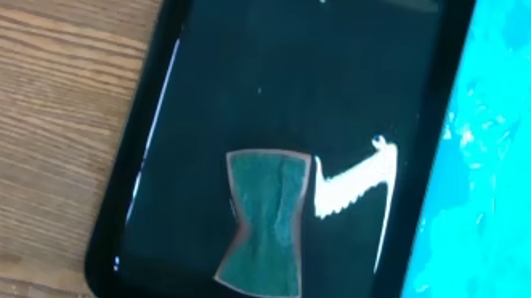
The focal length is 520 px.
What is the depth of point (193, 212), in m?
0.344
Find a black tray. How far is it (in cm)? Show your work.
Position in the image: (130, 170)
Edges: (138, 84), (430, 166)
Apparent size = √((430 - 138)² + (166 - 84)²) = 303 px
Actual size ≈ 18.9 cm
Depth = focal length × actual size / apparent size = 520 × 18.9 / 303 = 32.4 cm
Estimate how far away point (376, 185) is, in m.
0.348
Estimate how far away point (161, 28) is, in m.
0.322
